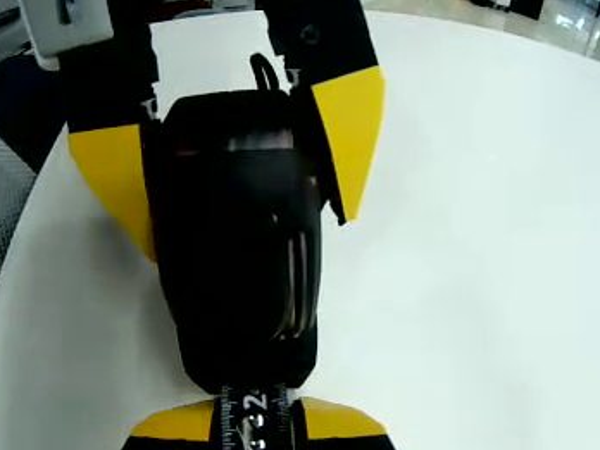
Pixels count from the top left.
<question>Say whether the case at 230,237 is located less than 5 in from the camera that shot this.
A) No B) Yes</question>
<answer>B</answer>
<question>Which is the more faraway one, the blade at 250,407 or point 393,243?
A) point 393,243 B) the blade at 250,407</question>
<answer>A</answer>
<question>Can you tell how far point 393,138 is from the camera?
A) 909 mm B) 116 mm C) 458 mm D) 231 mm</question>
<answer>D</answer>
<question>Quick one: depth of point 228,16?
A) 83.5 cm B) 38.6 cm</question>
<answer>B</answer>
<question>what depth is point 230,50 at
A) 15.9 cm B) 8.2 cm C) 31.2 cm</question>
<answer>C</answer>
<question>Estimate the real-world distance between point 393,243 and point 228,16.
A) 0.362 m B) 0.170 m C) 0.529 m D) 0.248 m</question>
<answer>A</answer>
